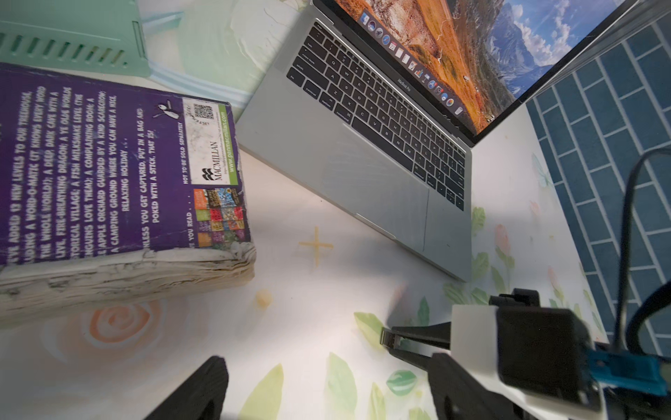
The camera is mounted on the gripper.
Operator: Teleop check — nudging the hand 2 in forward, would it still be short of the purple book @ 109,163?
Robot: yes
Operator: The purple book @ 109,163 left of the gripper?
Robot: yes
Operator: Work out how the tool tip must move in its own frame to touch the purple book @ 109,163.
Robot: left by 4.8 in; up by 2.3 in; forward by 2.8 in
